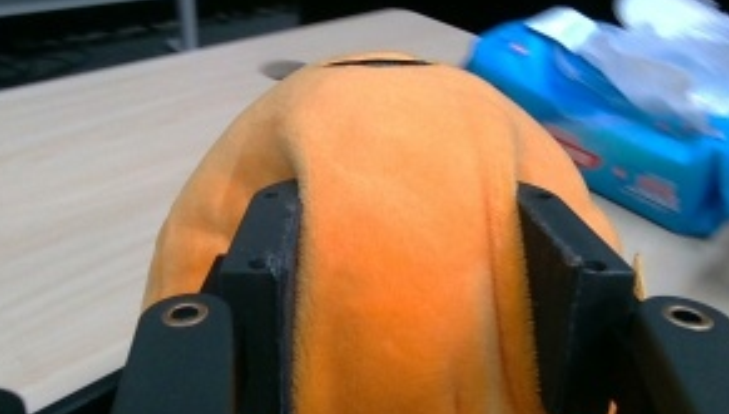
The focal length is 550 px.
Query: How much extra depth does point (x=78, y=302) have over point (x=537, y=392), in centimeters?
Result: approx. 17.2 cm
Query: the depth at point (x=507, y=194), in centimeters?
Result: approx. 9.7 cm
Query: Point (x=537, y=392) and point (x=33, y=212): distance, in centimeters?
Result: approx. 31.0 cm
Query: Which is farther away in this picture, point (x=31, y=58) or the orange fur located at (x=412, y=262)?
Result: point (x=31, y=58)
Query: Is it point (x=166, y=317) or point (x=464, y=16) that's closer to the camera?
Result: point (x=166, y=317)
